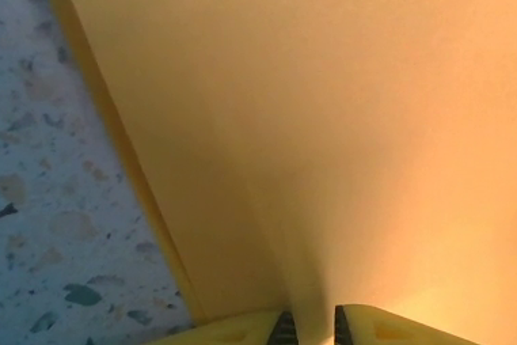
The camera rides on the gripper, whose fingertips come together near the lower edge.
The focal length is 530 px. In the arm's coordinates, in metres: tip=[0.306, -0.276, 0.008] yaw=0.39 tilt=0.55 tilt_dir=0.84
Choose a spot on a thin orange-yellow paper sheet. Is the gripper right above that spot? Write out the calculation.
Thin orange-yellow paper sheet: at (346, 30)
Spot straight below the gripper: (304, 326)
Offset right in the image: about 0.007 m
Offset up in the image: about 0.052 m
Image right, in the arm's axes = (cos(yaw), sin(yaw)) = (cos(0.39), sin(0.39)) = (0.925, 0.380)
Image up, in the arm's axes = (-sin(yaw), cos(yaw)) = (-0.380, 0.925)
Move = offset right * image right + offset up * image up = 0.007 * (0.925, 0.380) + 0.052 * (-0.380, 0.925) = (-0.013, 0.051) m
Goal = tip + move = (0.306, -0.276) + (-0.013, 0.051) = (0.293, -0.225) m
Distance to move = sqrt((-0.013)^2 + 0.051^2) = 0.053 m
Lined up (within 0.02 m)? 0.053 >= 0.02, so no
